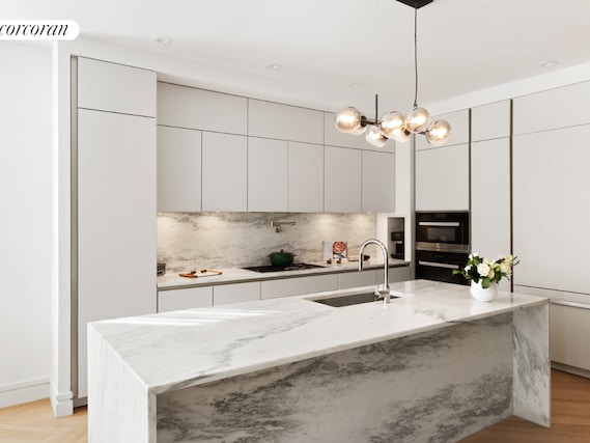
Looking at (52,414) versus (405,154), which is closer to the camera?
(52,414)

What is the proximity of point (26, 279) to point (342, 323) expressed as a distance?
267 cm

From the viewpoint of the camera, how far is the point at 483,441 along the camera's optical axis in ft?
9.16

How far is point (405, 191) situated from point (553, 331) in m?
2.14

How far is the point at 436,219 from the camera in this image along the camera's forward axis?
5.03 metres

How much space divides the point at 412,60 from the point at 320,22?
1.10 meters

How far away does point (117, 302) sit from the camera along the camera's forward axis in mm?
3393

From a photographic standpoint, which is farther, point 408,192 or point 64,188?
point 408,192

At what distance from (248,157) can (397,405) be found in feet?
8.80

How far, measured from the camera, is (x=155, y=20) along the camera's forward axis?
295 centimetres

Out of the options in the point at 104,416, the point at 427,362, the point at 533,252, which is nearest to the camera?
the point at 104,416

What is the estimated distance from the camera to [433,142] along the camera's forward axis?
267cm

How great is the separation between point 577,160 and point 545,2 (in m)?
1.66

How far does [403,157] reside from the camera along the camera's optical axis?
5340 mm

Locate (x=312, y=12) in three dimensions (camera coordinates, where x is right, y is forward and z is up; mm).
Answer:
(115, 2839, 1358)

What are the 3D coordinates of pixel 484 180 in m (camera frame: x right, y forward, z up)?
(1.98, 4.54, 0.43)

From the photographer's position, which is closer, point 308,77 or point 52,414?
point 52,414

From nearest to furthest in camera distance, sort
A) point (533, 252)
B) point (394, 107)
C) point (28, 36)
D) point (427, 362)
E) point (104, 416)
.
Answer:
point (104, 416) → point (427, 362) → point (28, 36) → point (533, 252) → point (394, 107)

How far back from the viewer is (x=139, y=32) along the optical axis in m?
3.15

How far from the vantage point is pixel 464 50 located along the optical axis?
3475mm

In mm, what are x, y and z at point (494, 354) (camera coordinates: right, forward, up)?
(1371, 2989, -914)

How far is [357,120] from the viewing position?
2505 mm

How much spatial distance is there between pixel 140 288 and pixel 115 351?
1.79 meters
